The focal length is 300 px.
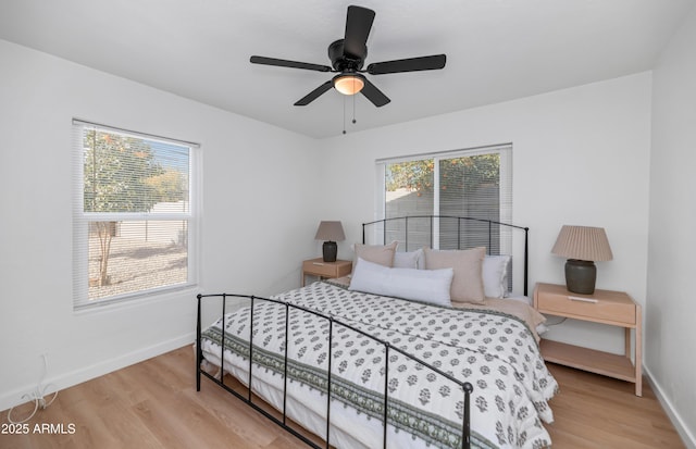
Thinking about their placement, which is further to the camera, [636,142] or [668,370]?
[636,142]

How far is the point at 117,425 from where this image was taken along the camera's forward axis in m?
1.87

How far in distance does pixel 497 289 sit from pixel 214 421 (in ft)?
7.76

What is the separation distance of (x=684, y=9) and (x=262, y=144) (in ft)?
11.8

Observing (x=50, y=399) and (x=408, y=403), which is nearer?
(x=408, y=403)

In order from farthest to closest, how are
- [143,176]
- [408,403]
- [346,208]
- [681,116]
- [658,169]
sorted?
[346,208], [143,176], [658,169], [681,116], [408,403]

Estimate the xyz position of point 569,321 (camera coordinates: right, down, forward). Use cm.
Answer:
(201, 88, 276)

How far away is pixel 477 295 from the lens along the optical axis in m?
2.50

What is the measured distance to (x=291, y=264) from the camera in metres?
4.16

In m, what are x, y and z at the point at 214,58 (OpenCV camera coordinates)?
(-0.98, -1.22, 2.23)

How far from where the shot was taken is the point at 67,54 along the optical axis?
7.23ft

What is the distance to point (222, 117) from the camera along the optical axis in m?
3.30

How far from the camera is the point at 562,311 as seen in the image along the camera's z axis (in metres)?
2.40

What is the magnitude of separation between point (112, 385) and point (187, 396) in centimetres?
68

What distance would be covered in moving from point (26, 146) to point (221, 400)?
2.23 metres

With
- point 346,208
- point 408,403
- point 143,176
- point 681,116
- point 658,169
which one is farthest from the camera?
point 346,208

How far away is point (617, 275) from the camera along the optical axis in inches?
101

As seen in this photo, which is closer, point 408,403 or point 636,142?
point 408,403

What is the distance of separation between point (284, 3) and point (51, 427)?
9.41 ft

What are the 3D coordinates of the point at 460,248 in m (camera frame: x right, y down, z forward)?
(1.26, 0.27, 3.40)

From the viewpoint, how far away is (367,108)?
10.5 feet

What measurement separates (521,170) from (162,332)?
12.4 ft

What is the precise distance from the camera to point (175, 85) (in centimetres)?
269
